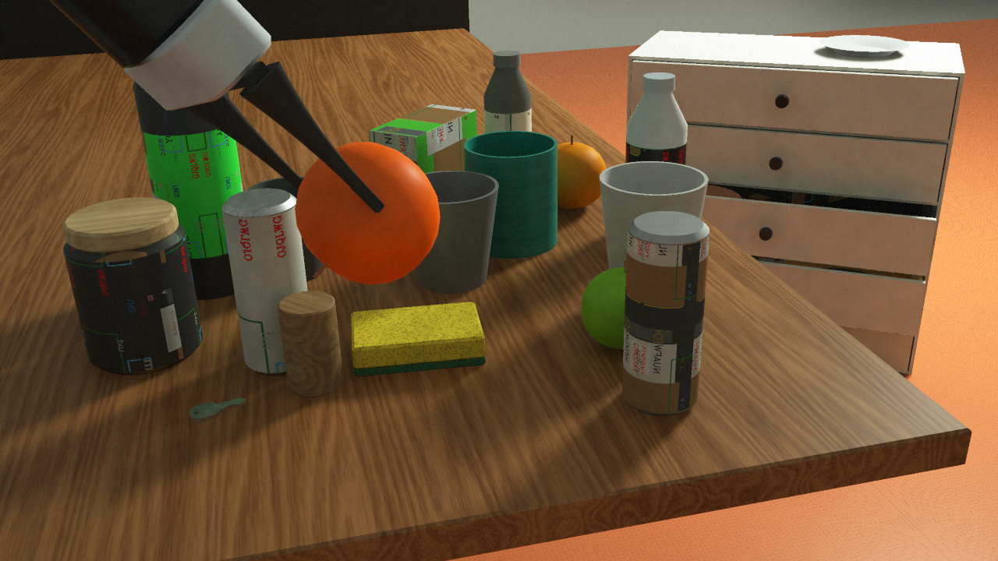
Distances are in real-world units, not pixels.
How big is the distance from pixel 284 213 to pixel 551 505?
0.910 feet

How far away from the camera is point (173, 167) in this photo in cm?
80.2

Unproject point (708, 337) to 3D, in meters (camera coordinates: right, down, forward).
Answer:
(0.167, 0.046, 0.766)

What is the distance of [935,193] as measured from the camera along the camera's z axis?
188.5 centimetres

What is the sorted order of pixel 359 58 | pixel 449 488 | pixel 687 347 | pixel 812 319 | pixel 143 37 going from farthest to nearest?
1. pixel 359 58
2. pixel 812 319
3. pixel 687 347
4. pixel 449 488
5. pixel 143 37

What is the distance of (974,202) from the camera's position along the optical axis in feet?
9.851

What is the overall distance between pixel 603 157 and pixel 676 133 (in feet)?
0.977

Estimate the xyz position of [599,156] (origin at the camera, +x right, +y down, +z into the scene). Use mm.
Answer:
(106, -132, 1019)

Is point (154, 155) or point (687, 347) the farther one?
point (154, 155)

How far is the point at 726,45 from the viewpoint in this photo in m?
2.083

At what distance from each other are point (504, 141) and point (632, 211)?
9.48 inches

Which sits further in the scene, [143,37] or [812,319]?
[812,319]

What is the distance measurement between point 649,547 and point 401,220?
1.196 metres

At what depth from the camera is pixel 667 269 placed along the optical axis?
2.014 ft

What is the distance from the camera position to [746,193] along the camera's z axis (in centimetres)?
225.8

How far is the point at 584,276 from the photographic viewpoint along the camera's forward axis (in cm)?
87.8

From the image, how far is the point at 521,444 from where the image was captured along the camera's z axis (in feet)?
2.090
